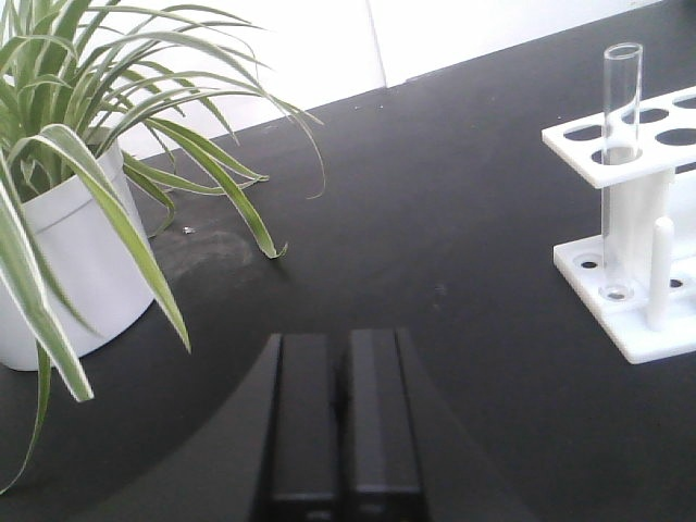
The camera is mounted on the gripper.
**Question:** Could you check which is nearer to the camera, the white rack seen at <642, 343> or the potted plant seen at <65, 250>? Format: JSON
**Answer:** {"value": "white rack"}

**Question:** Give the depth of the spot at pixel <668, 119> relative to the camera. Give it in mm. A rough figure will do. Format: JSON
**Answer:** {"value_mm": 288}

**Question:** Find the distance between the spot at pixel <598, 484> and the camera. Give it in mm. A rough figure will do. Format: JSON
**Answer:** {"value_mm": 229}

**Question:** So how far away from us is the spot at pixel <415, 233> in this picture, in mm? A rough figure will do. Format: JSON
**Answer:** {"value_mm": 433}

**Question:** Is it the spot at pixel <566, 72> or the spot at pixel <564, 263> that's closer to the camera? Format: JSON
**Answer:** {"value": "spot at pixel <564, 263>"}

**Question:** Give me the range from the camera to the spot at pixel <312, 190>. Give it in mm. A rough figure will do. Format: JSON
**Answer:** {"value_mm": 551}

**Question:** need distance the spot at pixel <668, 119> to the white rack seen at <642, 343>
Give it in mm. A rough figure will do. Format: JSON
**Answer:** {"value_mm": 120}

